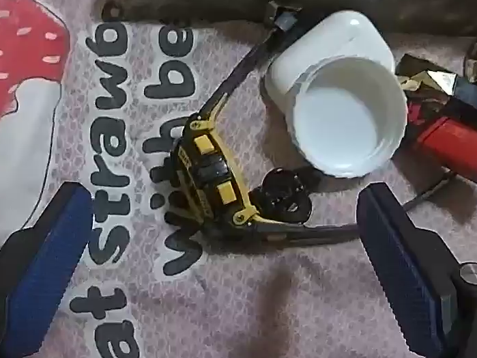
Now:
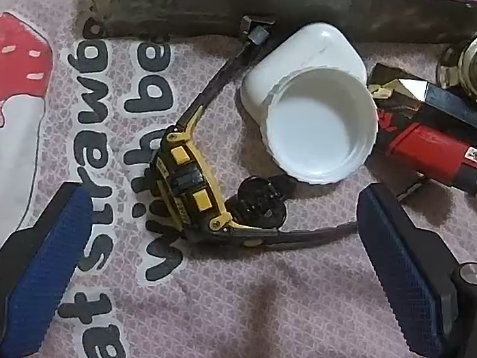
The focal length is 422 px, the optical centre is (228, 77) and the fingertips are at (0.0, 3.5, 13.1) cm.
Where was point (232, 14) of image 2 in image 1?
out of view
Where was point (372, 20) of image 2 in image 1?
[400, 10]
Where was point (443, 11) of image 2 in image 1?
[472, 3]
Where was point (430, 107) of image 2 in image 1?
[458, 101]
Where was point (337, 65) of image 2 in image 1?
[367, 54]
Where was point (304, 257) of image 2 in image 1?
[327, 254]
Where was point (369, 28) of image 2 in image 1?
[397, 18]
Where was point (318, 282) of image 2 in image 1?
[341, 280]
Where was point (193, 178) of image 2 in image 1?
[217, 169]
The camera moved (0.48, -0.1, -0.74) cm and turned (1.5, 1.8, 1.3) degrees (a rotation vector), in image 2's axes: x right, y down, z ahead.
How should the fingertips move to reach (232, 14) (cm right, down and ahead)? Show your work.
In image 1: out of view, so can't triangulate
Estimated depth: about 20.3 cm
Right of the camera = (x - centre x) * depth / focal length = (232 - 228) * 20.3 / 422 = 0.2 cm
Down from the camera = (y - centre y) * depth / focal length = (14 - 77) * 20.3 / 422 = -3.0 cm
From the fingertips = (right, down, depth) - fingertips = (0.2, -3.0, 20.3) - (0.0, 3.5, 13.1) = (0.2, -6.5, 7.2) cm
Is that point where the fingertips would close? no
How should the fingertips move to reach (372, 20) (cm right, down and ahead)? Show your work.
In image 1: (400, 10)
Lens distortion: too large to triangulate
Estimated depth: about 20.5 cm
Right of the camera: about 7.3 cm
Down from the camera: about -2.9 cm
From the fingertips = (right, down, depth) - fingertips = (7.3, -2.9, 20.5) - (0.0, 3.5, 13.1) = (7.3, -6.4, 7.4) cm
Is that point where the fingertips would close? no
